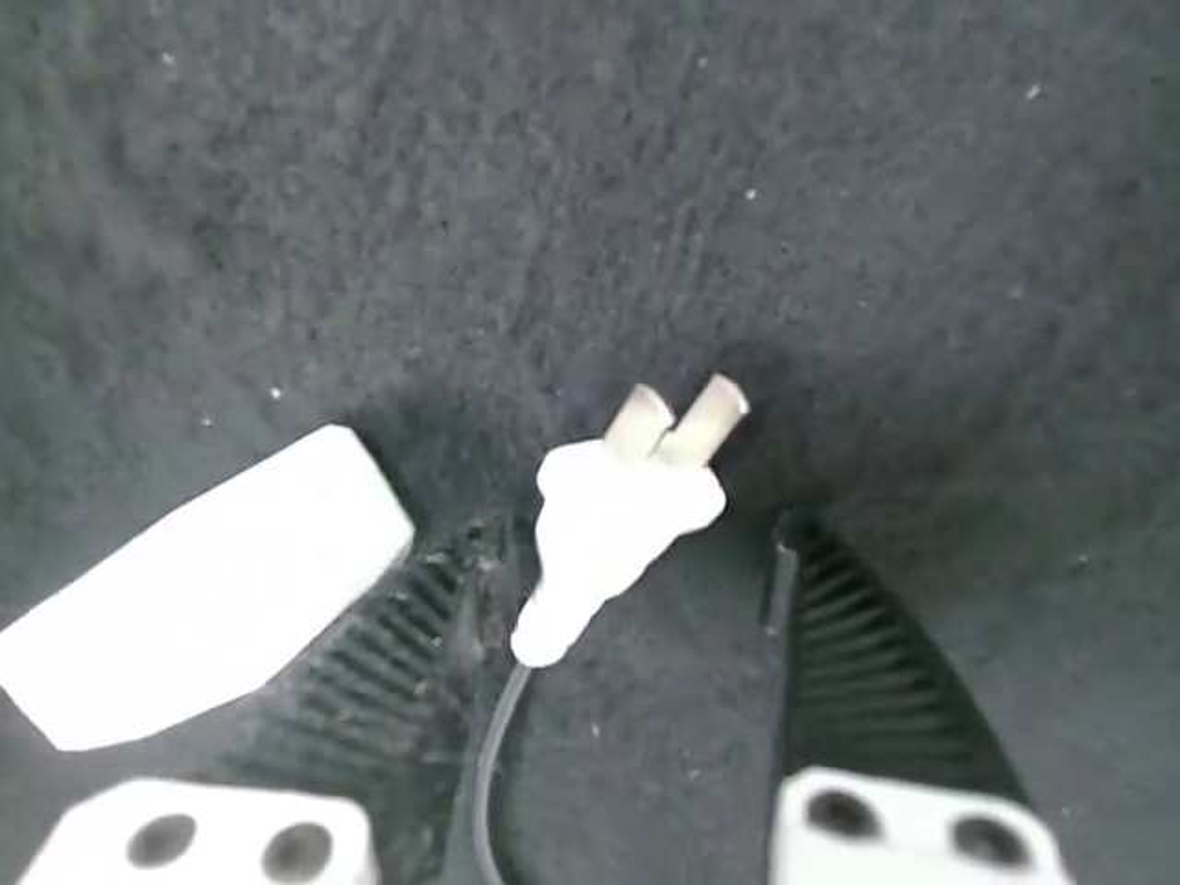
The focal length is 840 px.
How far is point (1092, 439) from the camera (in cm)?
11.1
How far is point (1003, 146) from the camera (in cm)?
9.5
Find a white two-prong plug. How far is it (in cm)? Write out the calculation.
Position in the image: (616, 506)
Edge pixels: (559, 446), (658, 556)
Size in pixels = √((658 - 559)² + (556 - 446)²) = 148 px
Physical size ≈ 2.0 cm
Distance from the camera = focal length × physical size / size in pixels = 840 × 2.0 / 148 = 11.4 cm
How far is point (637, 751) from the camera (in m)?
0.142
